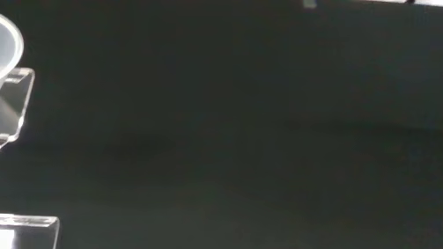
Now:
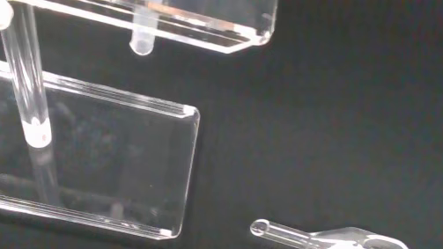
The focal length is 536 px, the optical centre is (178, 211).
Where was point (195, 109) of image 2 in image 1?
[56, 218]
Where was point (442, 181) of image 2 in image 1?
[239, 236]
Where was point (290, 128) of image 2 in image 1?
[126, 220]
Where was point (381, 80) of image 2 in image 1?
[190, 181]
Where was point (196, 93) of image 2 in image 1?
[57, 209]
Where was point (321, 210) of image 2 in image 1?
out of view
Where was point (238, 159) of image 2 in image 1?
[89, 245]
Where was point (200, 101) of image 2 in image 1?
[60, 213]
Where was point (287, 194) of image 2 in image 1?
out of view
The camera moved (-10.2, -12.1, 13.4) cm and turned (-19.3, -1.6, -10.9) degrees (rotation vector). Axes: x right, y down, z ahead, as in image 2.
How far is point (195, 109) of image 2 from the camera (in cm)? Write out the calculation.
Same point in image 1: (56, 218)
Lens distortion: small
Corrected for the turn = (56, 218) rotated by (19.3, 1.6, 10.9) degrees = (83, 9)
Shift in x = 83 - 195 = -112 px
Pixels from centre = 83 - 178 = -95 px
Depth = (focal length × move right - pixels from centre × move ahead) / shift = (536 × (-10.2) - (-95) × 13.4) / (-112) = (-5467.2 - (-1273)) / (-112) = -4194.2 / (-112) = 37.4 cm
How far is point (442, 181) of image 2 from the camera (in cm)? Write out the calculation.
Same point in image 1: (239, 236)
Lens distortion: small
Corrected for the turn = (239, 236) rotated by (19.3, 1.6, 10.9) degrees = (269, 65)
Shift in x = 269 - 442 = -173 px
Pixels from centre = 269 - 178 = 91 px
Depth = (focal length × move right - pixels from centre × move ahead) / shift = (536 × (-10.2) - 91 × 13.4) / (-173) = (-5467.2 - 1219.4) / (-173) = -6686.6 / (-173) = 38.7 cm
